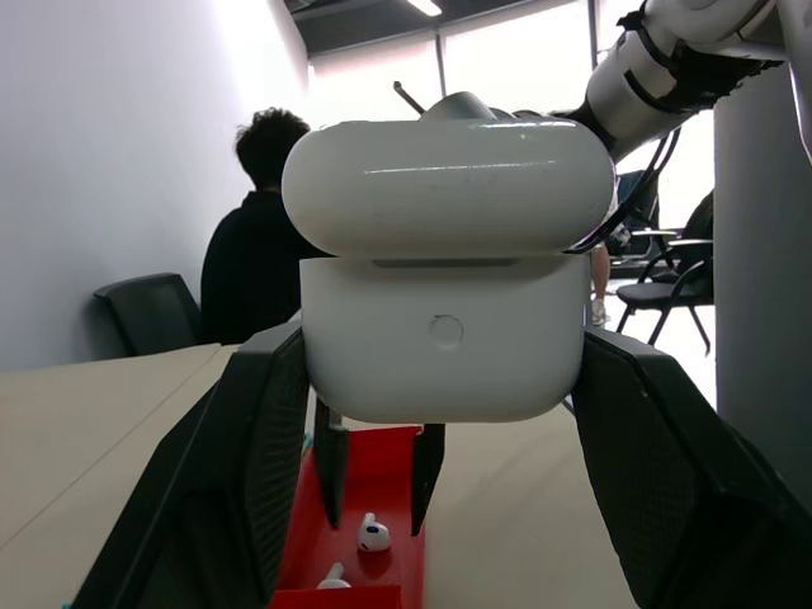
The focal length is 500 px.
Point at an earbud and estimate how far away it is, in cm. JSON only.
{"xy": [373, 536], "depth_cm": 29.8}
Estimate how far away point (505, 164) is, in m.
0.073
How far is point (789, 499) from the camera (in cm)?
5.7
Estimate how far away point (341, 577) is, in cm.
27.8
